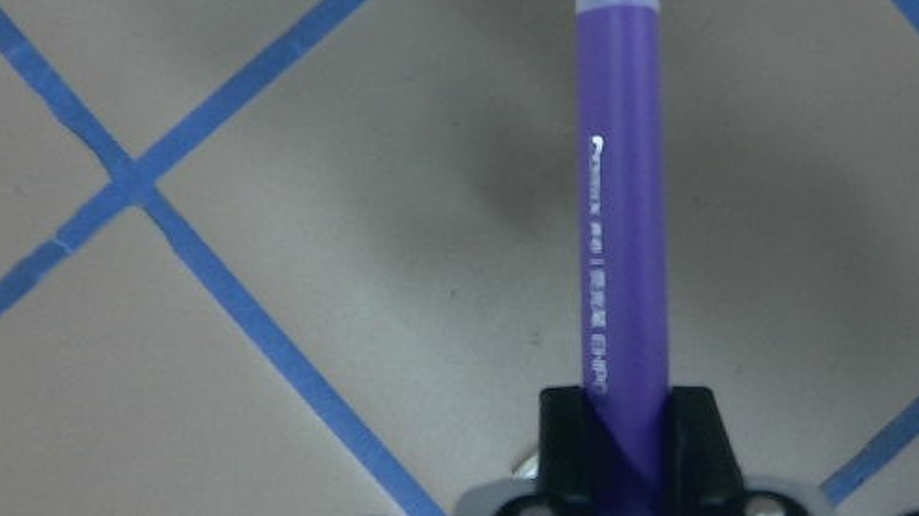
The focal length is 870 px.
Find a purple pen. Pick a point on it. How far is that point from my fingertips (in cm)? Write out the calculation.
Where the fingertips would meet: pixel (625, 441), depth ≈ 16.0 cm
Purple pen: pixel (625, 368), depth ≈ 14.7 cm
Forward = object depth - fingertip depth = 14.7 - 16.0 = -1.3 cm
Right of the fingertips ≈ -0.1 cm
Down from the fingertips ≈ -1.7 cm
Straight-line distance = √(forward² + right² + down²) = √((-1.3)² + (-0.1)² + (-1.7)²) = 2.1 cm
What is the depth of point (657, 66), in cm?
15.8
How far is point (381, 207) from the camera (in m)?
0.295
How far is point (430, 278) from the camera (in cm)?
29.5
